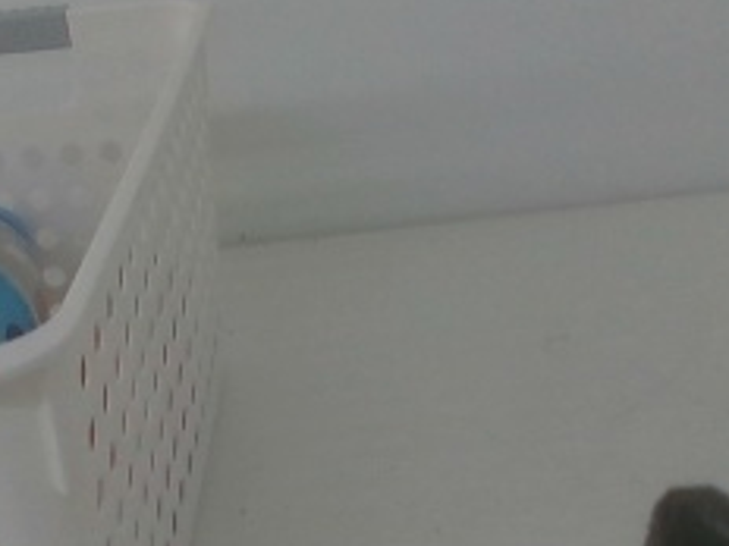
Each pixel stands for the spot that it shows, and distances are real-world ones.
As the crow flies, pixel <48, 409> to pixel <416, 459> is 24.0cm.
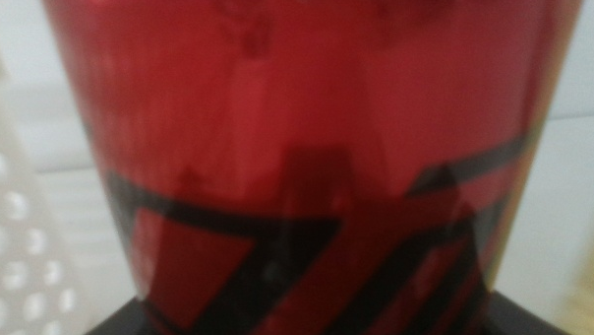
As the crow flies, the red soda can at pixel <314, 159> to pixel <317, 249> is 1.5cm.
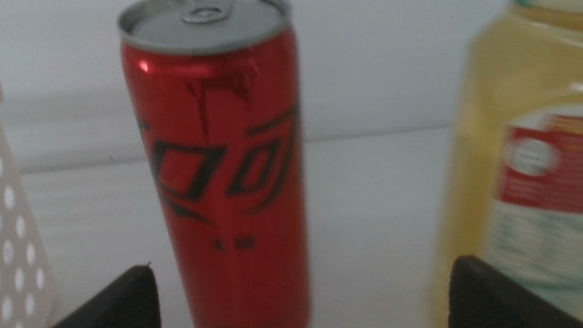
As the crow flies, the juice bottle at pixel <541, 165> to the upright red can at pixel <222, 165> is 10.3cm.
